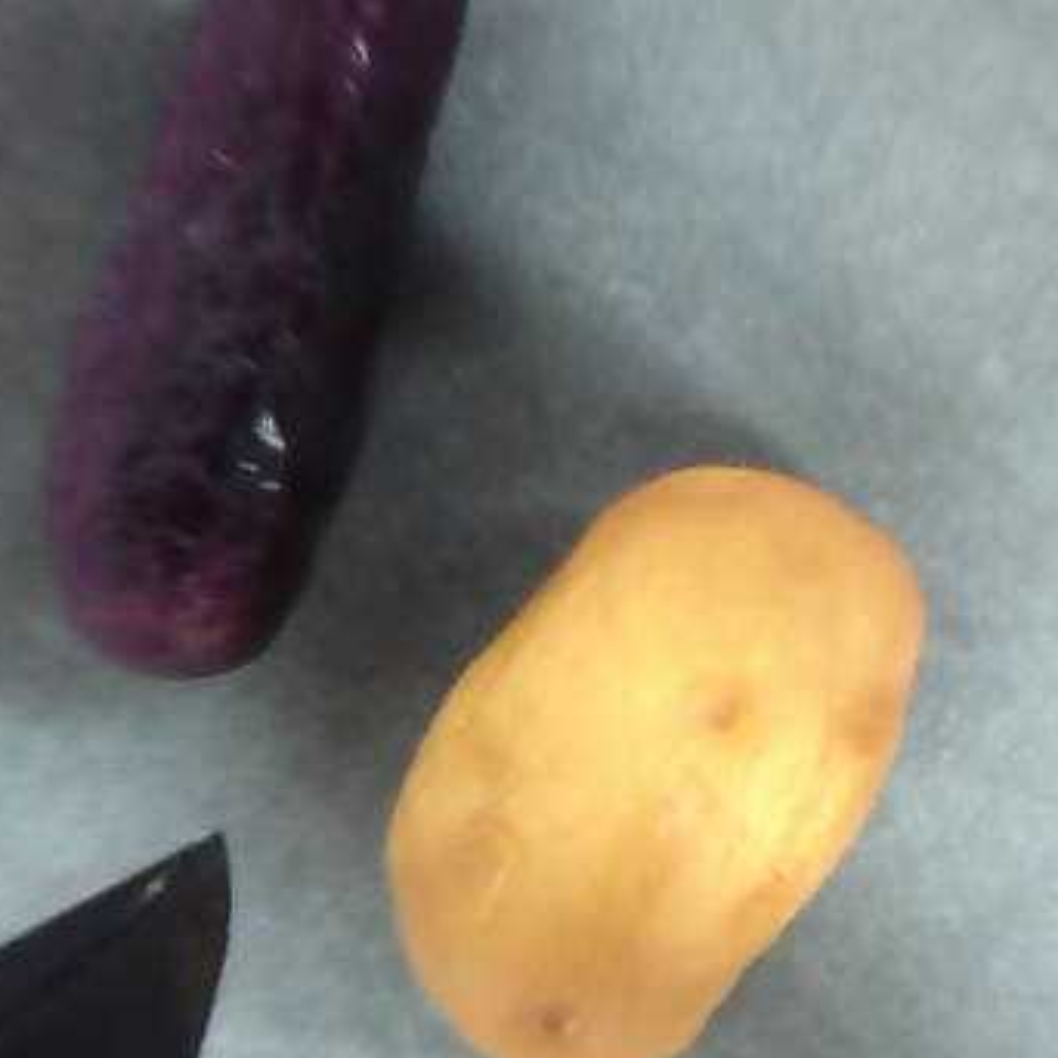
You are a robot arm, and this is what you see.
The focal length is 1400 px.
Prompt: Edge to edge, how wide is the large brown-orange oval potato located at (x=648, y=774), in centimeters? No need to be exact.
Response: Approximately 6 cm.

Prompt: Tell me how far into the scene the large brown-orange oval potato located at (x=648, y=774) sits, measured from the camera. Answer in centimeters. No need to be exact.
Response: Approximately 18 cm.

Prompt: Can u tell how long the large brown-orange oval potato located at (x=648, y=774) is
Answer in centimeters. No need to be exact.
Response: Approximately 9 cm.

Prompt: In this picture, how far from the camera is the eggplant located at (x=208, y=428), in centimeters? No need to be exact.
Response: Approximately 20 cm.

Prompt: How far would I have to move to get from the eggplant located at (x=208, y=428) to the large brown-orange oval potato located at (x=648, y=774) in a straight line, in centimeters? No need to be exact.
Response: Approximately 8 cm.

